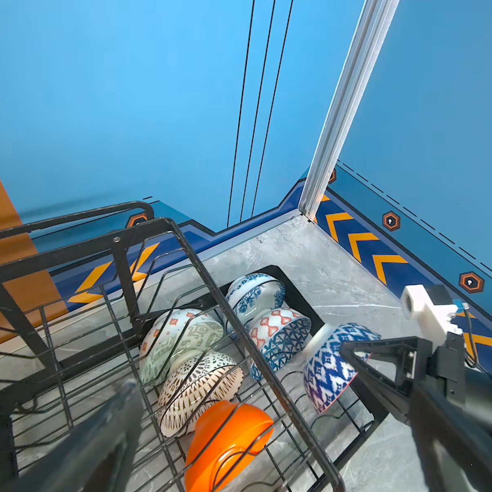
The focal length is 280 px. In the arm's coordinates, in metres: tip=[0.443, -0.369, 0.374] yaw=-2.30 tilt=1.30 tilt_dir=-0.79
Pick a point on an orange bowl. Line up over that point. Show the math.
Orange bowl: at (215, 453)
Where the gripper would land: below the image
Gap right in the image ≈ -0.006 m
Gap up in the image ≈ 0.039 m
Image right, in the arm's axes = (cos(yaw), sin(yaw)) = (cos(-2.30), sin(-2.30)) = (-0.666, -0.746)
Image up, in the arm's axes = (-sin(yaw), cos(yaw)) = (0.746, -0.666)
Move = gap right × image right + gap up × image up = -0.006 × (-0.666, -0.746) + 0.039 × (0.746, -0.666) = (0.033, -0.021) m
Goal = tip + move = (0.443, -0.369) + (0.033, -0.021) = (0.476, -0.390) m
Length of the move = √(0.033² + (-0.021)²) = 0.039 m
Lined up before the move (within 0.02 m)? 0.039 ≥ 0.02, so no
